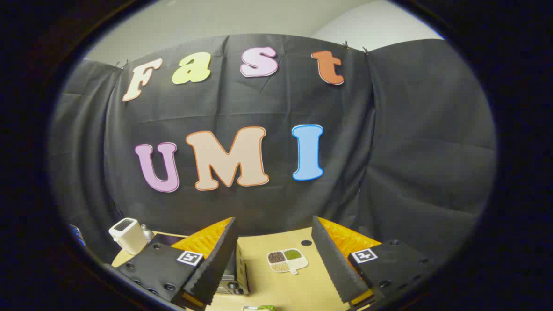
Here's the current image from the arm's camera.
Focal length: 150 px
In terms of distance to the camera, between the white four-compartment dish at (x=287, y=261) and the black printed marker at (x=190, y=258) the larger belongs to the white four-compartment dish.
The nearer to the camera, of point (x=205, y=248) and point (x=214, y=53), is point (x=205, y=248).
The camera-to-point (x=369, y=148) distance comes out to 803 mm.
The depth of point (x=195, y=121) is 629 mm.
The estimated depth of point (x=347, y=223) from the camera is 877 mm.
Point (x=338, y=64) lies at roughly 716 mm from the camera.
